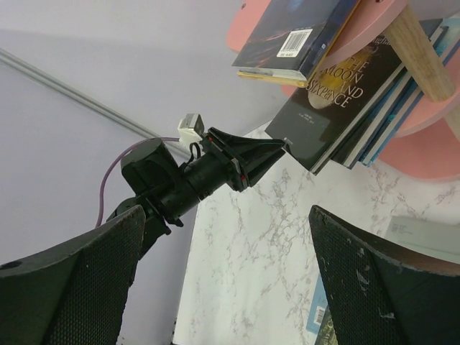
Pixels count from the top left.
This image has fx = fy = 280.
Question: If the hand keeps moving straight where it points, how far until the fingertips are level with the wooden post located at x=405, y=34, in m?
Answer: 0.209 m

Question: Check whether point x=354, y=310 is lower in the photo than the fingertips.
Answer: yes

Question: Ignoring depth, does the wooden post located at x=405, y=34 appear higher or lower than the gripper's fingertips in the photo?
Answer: higher

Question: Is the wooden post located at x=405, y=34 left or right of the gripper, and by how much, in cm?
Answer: 18.3 cm right

